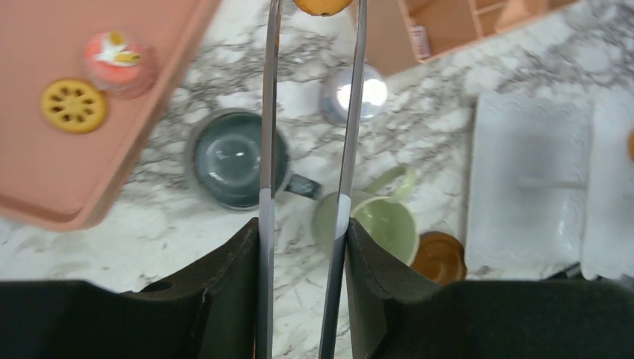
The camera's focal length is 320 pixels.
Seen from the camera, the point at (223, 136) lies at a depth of 32.8 cm.
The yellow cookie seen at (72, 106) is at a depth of 26.4 cm.
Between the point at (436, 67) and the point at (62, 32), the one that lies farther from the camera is the point at (436, 67).
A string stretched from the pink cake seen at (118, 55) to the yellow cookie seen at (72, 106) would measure 5.9 cm.
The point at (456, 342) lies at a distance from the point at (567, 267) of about 66.3 cm.
